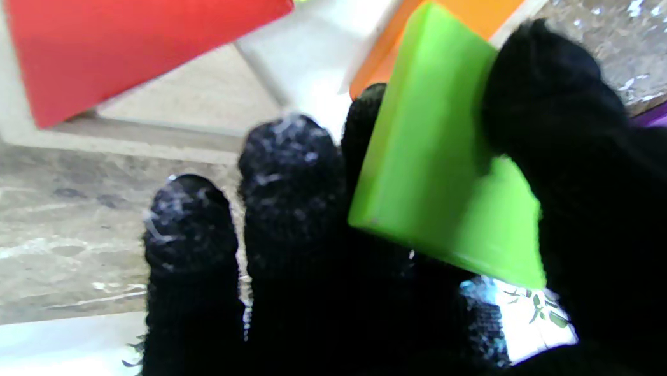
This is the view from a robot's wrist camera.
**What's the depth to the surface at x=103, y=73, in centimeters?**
About 11.4 centimeters.

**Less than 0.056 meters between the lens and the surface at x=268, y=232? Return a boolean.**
False

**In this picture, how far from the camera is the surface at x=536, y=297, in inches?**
The surface at x=536, y=297 sits about 24.2 inches away.

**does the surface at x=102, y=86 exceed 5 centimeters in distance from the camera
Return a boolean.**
True

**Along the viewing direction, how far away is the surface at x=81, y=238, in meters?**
Maybe 0.219 meters.

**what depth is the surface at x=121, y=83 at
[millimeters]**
It's roughly 119 millimeters from the lens.

